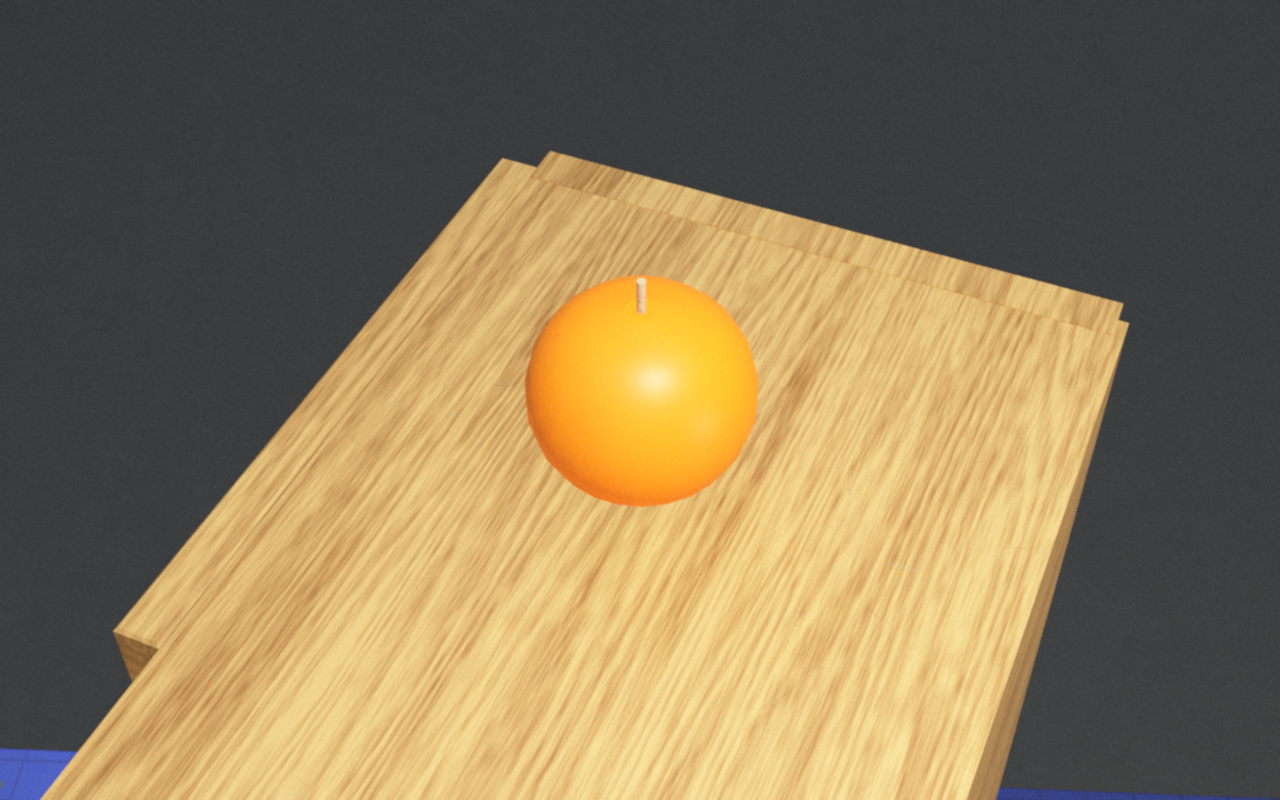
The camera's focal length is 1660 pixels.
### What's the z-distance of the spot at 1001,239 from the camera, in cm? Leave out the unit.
240.1

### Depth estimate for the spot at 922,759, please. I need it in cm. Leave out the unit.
40.2

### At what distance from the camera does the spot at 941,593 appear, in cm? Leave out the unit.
43.8

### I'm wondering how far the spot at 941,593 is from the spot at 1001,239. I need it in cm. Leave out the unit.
203.3

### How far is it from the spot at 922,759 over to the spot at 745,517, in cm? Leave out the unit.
8.7

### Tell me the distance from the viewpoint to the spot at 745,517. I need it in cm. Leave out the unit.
45.7

